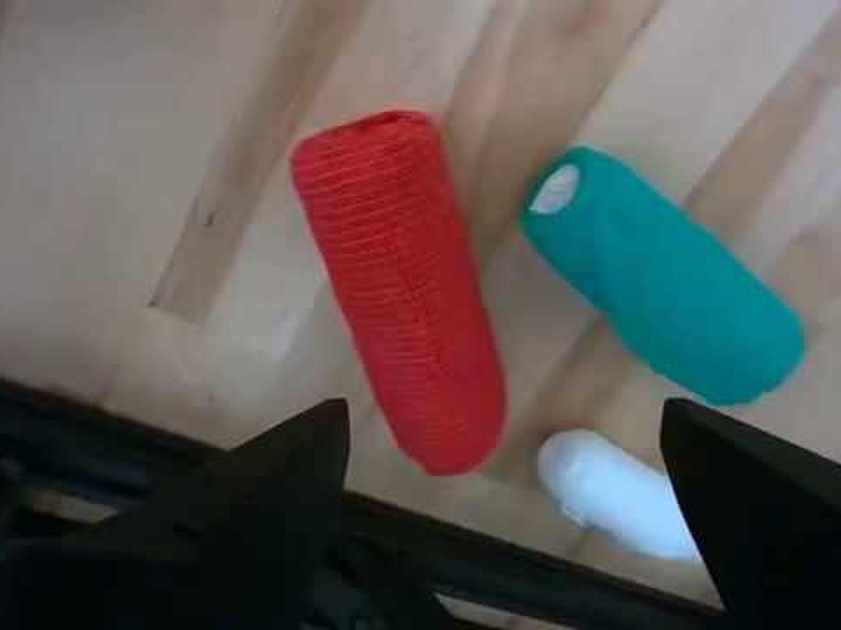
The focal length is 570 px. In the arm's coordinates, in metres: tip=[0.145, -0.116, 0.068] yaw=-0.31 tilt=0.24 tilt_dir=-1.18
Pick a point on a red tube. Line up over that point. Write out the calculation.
Red tube: at (402, 279)
Where the gripper would land: (470, 305)
Gap right in the picture ~ -0.018 m
Gap up in the picture ~ 0.011 m
Picture right, in the arm's axes = (cos(yaw), sin(yaw)) = (cos(-0.31), sin(-0.31)) = (0.952, -0.305)
Picture up, in the arm's axes = (-sin(yaw), cos(yaw)) = (0.305, 0.952)
Move = gap right * picture right + gap up * picture up = -0.018 * (0.952, -0.305) + 0.011 * (0.305, 0.952) = (-0.014, 0.016) m
New position = tip + move = (0.145, -0.116) + (-0.014, 0.016) = (0.131, -0.100) m
Length of the move = sqrt((-0.014)**2 + 0.016**2) = 0.021 m
Lined up to begin with (within 0.02 m)? 0.021 >= 0.02, so no
